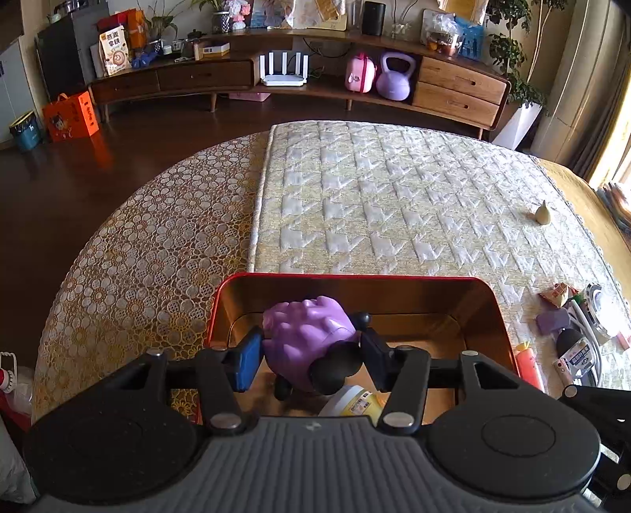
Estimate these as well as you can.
Input: I want the one farther from the camera, pixel (517, 291) or pixel (469, 180).
Output: pixel (469, 180)
Input: Please compute the straight-line distance between pixel (181, 148) and pixel (117, 349). Measure in centimeters. Round it.
Output: 132
Input: Give me the range from the camera to pixel (470, 70). Measure in centimeters. Round it.
Output: 110
Input: Work out how far pixel (117, 349) is from the camera's viewpoint. Measure in centimeters. Round it.
Output: 20
Input: By what amount is pixel (181, 148) deeper than pixel (548, 331)? Measure in centimeters. Round it.
Output: 104
Input: Measure how far pixel (548, 331) and pixel (470, 70) are from each other. Measure in centimeters. Round it.
Output: 148
